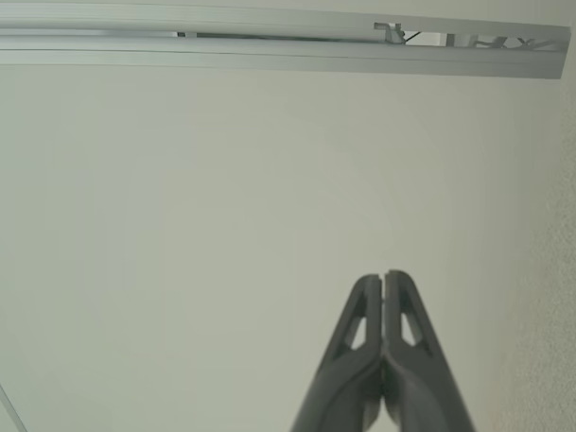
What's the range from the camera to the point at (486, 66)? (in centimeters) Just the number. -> 58.4
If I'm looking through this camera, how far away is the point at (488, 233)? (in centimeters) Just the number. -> 69.8
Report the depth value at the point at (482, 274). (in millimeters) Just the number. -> 735
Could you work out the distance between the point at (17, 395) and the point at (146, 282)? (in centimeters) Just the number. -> 43.0
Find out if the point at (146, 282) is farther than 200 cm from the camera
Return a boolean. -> False
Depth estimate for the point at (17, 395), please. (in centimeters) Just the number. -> 104.4
